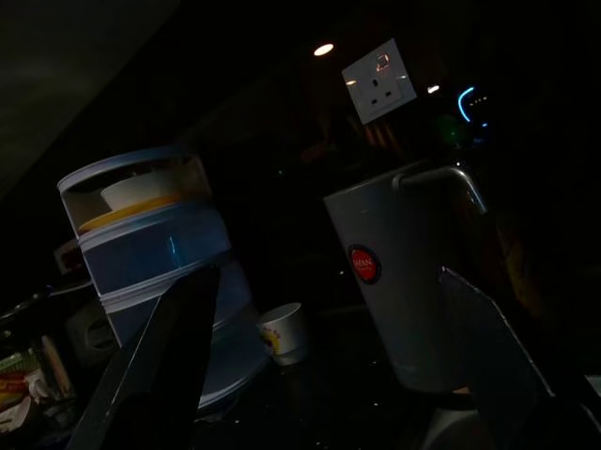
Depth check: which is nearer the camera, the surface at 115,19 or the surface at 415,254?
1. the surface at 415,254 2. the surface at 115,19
1.
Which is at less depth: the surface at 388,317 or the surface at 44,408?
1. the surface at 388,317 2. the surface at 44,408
1.
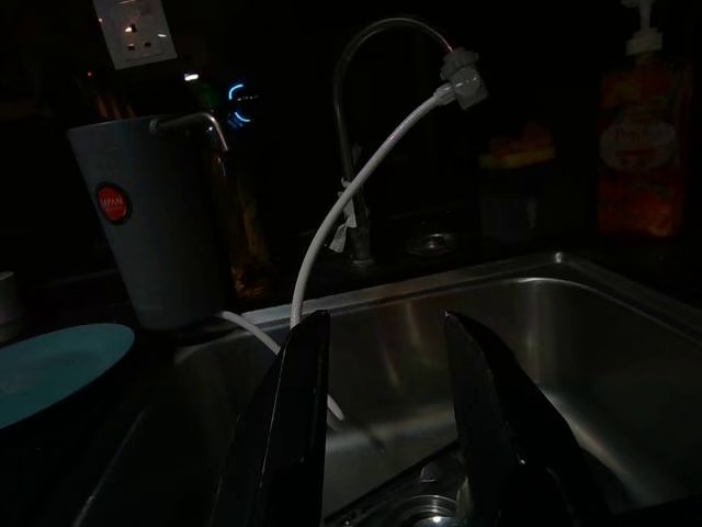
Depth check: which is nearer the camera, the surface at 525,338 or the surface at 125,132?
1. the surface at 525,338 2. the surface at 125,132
2.
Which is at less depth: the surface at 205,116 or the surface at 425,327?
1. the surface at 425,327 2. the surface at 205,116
2.
